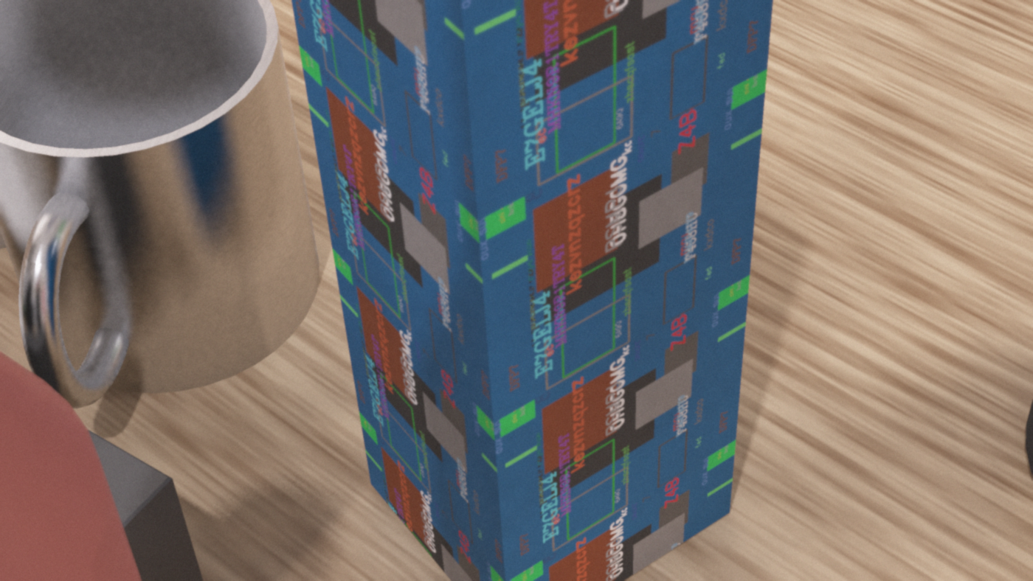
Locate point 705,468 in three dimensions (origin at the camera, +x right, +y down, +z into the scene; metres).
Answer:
(0.049, 0.046, 0.455)

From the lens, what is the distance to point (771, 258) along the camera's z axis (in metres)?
0.545

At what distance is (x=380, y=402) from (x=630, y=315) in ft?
0.280

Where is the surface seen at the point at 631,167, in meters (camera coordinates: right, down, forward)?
(0.023, -0.025, 0.358)

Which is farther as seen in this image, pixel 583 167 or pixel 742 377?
pixel 742 377

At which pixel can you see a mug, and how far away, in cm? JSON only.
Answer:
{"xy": [157, 214], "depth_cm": 46.6}

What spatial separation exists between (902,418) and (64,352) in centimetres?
23.1

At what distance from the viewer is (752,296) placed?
0.534 m

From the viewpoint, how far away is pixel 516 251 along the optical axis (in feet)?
1.153

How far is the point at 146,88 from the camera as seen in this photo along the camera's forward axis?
1.783 ft

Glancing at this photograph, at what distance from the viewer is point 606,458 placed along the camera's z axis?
16.62 inches

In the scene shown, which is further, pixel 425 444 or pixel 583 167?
pixel 425 444

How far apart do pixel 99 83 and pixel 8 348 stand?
8.5 centimetres

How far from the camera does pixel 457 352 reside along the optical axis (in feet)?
1.253

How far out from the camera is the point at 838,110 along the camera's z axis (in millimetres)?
590

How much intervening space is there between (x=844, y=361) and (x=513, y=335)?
17.6cm

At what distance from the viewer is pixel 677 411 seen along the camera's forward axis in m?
0.429

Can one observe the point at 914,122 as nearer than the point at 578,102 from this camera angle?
No
